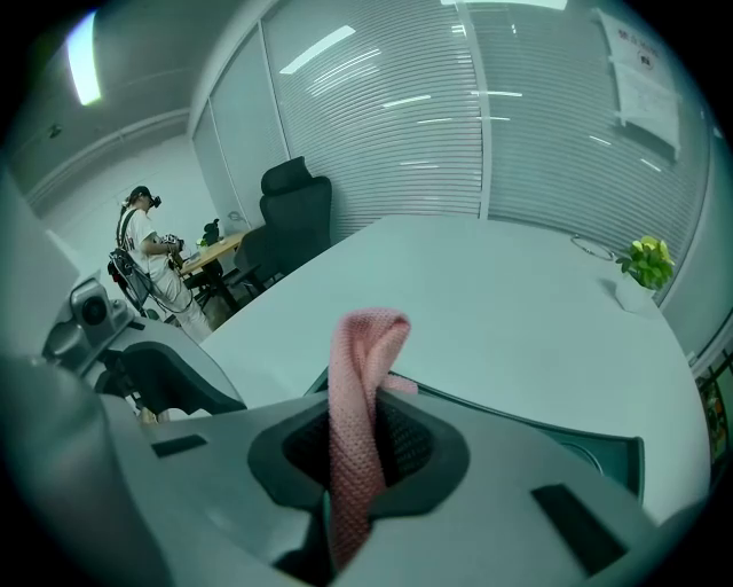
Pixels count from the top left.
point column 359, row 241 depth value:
54.6 centimetres.
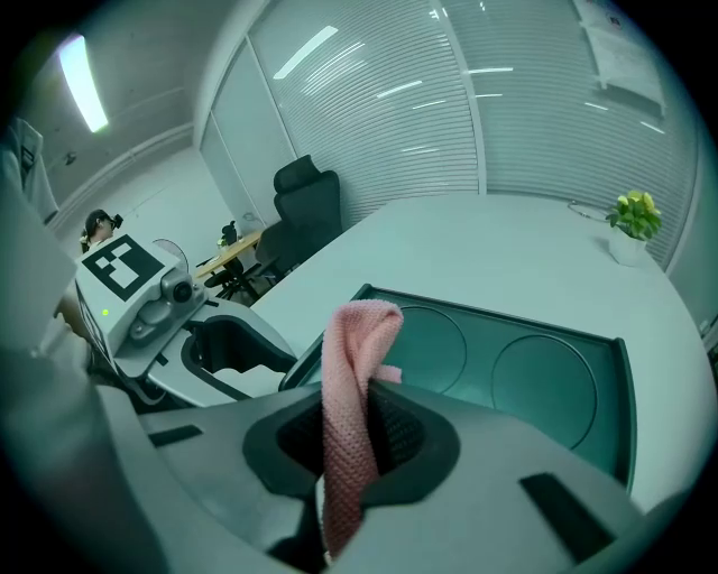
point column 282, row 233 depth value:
111.8 centimetres.
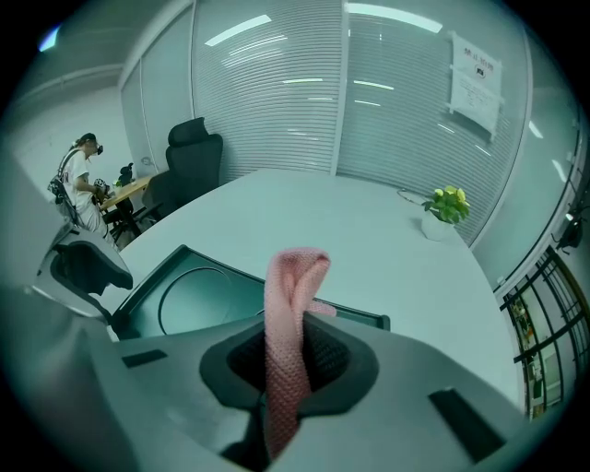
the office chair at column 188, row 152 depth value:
72.6 centimetres.
